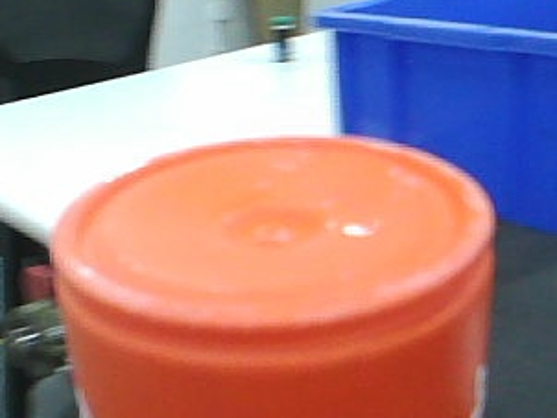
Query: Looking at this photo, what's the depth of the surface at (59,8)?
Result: 206.0 cm.
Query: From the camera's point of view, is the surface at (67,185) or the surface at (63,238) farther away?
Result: The surface at (67,185).
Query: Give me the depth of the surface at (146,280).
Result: 8.0 cm.
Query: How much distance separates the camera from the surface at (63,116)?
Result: 145.9 cm.
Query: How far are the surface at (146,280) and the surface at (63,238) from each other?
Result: 1.4 cm.
